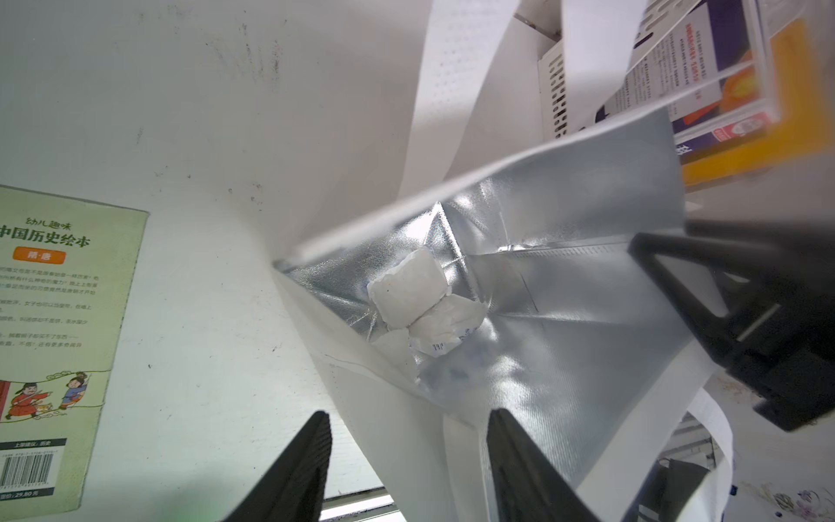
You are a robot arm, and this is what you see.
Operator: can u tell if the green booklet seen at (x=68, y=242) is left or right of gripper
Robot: left
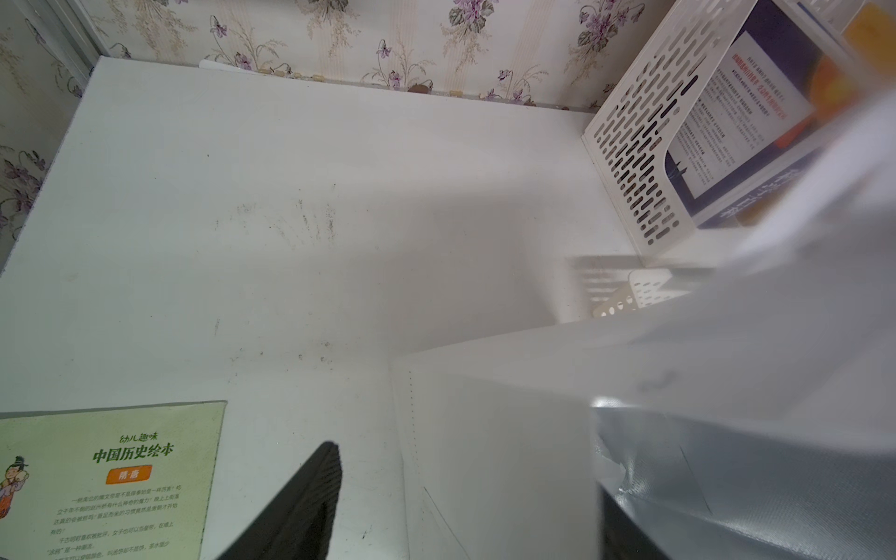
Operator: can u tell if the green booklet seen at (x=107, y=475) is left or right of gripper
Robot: left
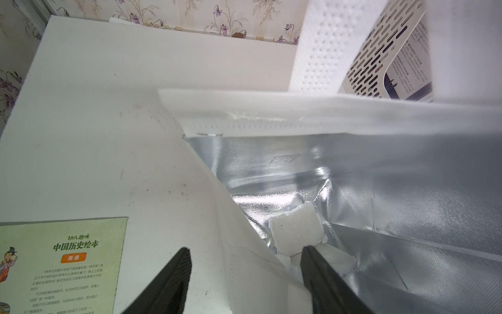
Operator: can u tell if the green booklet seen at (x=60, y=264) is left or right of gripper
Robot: left
